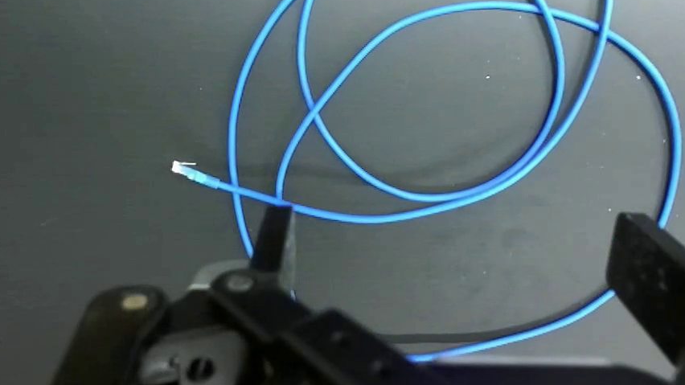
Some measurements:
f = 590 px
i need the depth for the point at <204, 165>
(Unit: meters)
Around 0.508 m.
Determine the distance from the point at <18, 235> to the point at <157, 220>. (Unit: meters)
Just about 0.127 m.
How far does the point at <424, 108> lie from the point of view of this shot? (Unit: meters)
Depth: 0.486 m.
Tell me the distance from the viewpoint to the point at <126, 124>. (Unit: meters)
Approximately 0.498 m.
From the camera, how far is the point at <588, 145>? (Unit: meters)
Around 0.492 m.
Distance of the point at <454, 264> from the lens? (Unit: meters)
Around 0.529 m.
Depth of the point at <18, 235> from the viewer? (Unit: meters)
Around 0.534 m.
